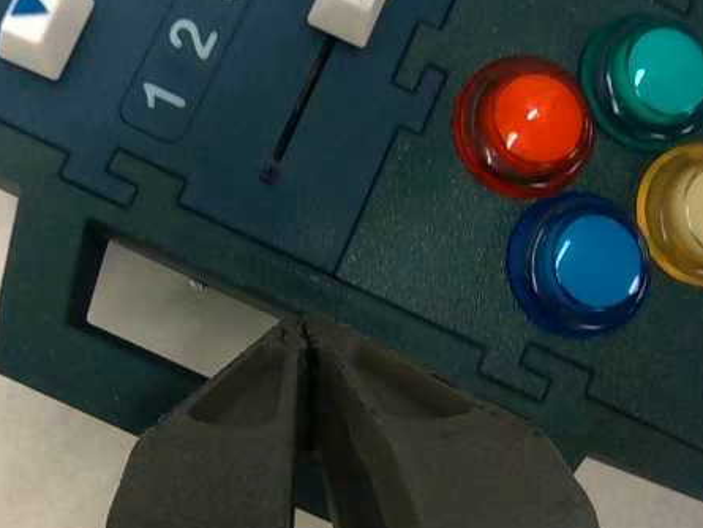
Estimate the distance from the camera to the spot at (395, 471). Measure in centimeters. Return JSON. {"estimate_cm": 8.0}
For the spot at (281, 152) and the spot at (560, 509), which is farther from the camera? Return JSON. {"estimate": "spot at (281, 152)"}
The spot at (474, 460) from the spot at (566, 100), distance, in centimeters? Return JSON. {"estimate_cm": 10.0}
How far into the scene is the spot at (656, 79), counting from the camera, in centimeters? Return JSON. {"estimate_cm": 16.1}
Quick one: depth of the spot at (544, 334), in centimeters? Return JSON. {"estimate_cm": 16.0}
